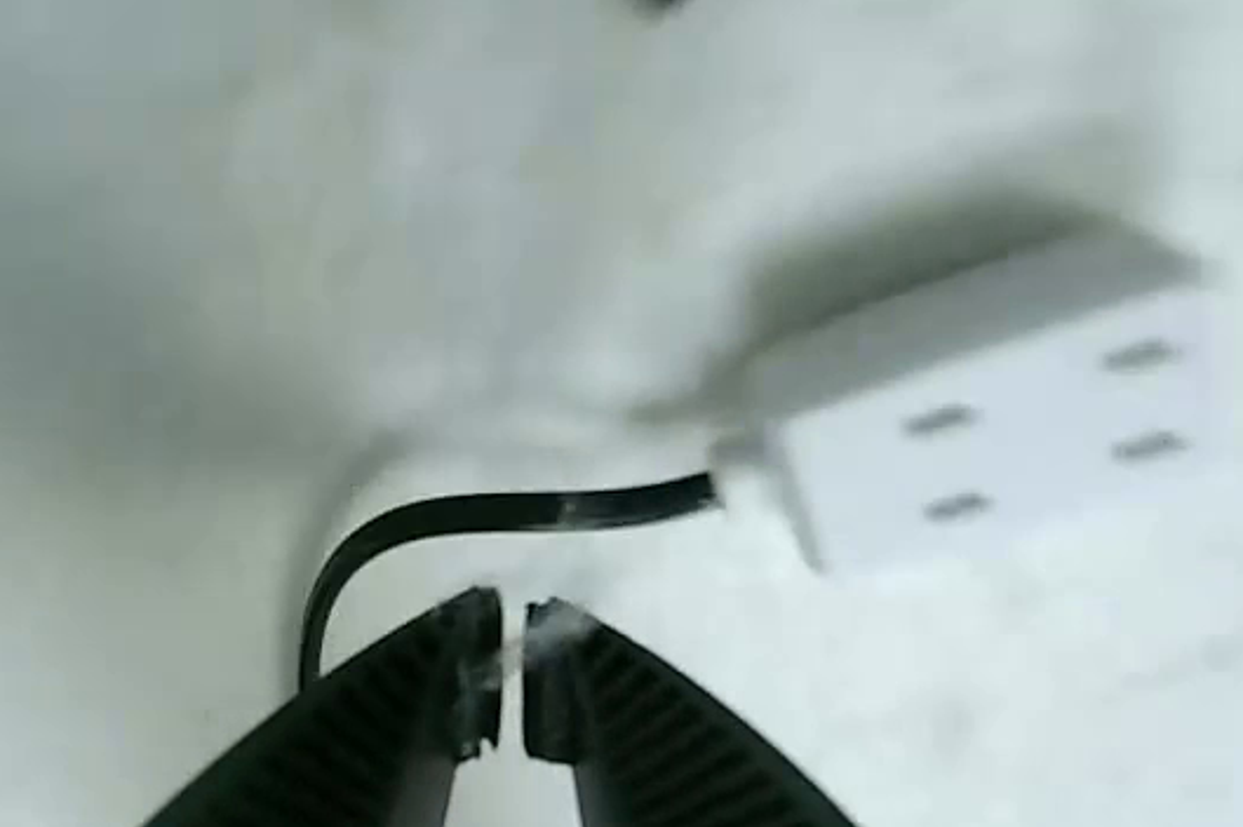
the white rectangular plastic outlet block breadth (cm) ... 3.3
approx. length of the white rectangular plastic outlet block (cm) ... 6.0
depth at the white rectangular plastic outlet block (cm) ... 12.4
